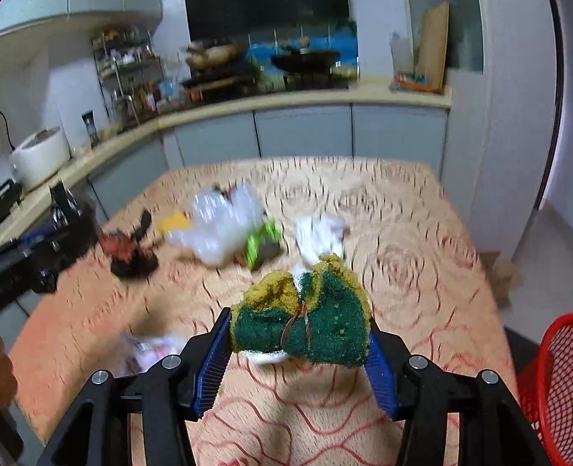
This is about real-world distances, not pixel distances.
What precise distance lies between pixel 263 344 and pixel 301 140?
0.923m

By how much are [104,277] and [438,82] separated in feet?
3.683

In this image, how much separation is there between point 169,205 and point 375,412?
0.464 m

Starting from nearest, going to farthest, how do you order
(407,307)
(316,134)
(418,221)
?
(407,307) → (418,221) → (316,134)

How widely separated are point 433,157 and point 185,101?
1.281m

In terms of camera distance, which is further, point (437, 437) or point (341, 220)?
point (341, 220)

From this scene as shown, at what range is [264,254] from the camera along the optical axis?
283 mm

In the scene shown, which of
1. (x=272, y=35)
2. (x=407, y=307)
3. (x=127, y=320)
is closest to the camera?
(x=407, y=307)

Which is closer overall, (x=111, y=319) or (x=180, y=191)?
(x=111, y=319)

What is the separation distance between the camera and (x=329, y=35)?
1063 millimetres

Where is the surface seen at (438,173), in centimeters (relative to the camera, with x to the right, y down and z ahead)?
(61.6, -25.5, 89.9)

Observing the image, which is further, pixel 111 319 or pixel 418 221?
pixel 418 221

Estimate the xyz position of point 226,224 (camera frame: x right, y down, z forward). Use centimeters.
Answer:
(-6.4, -0.9, 27.2)

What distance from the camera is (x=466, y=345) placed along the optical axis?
0.550 feet

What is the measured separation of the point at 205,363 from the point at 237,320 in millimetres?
28

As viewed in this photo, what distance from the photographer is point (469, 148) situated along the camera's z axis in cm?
64.8

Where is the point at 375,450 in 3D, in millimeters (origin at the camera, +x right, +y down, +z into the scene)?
(60, 147, 120)

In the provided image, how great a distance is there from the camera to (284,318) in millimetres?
97

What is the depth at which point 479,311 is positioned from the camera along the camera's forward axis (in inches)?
7.53

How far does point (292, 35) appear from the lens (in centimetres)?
109.3

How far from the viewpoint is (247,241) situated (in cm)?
28.7

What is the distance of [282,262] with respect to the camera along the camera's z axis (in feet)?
0.949

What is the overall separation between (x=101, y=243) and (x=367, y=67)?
143.5 centimetres
